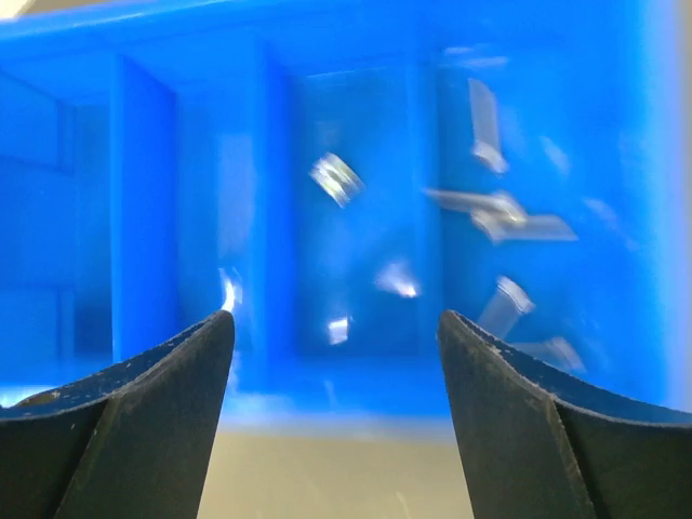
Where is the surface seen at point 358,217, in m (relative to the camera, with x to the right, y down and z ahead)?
(0.008, -0.028, 0.259)

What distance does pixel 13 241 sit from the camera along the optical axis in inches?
9.87

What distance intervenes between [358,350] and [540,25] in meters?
0.205

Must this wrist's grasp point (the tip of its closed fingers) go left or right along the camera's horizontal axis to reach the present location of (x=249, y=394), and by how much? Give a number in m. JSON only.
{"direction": "left", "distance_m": 0.039}

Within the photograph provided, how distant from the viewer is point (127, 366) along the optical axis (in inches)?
3.64

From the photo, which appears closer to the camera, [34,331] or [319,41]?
[319,41]

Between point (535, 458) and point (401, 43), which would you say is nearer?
point (535, 458)

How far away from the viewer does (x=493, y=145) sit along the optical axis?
0.240 metres

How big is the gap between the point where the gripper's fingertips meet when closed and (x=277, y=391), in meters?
0.058

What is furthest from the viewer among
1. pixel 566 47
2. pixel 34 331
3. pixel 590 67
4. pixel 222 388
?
pixel 34 331

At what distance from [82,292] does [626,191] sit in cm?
33.0

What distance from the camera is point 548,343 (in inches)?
9.24

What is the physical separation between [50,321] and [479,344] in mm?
285

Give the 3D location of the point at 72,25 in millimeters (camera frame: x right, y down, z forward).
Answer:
(-140, -122, 215)

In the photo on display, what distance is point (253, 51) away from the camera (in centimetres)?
24.1

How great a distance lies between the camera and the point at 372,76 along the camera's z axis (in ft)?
0.845

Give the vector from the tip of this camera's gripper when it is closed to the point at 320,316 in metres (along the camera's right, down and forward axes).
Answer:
(-0.012, 0.013, 0.113)

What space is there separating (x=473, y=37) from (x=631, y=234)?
0.440 feet

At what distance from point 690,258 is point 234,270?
0.262 m

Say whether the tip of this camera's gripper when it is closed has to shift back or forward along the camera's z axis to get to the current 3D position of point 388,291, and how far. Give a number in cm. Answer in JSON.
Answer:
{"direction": "forward", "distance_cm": 10.5}

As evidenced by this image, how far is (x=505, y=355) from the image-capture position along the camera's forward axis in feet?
0.329

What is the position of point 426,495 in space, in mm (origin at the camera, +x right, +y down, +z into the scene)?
(48, 138, 250)

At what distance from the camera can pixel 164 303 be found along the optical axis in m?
0.264

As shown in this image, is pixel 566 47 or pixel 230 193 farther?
pixel 230 193

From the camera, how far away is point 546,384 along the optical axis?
84mm

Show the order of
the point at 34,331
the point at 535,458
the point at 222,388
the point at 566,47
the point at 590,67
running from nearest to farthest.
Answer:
the point at 535,458, the point at 222,388, the point at 590,67, the point at 566,47, the point at 34,331

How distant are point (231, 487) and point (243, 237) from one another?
163mm
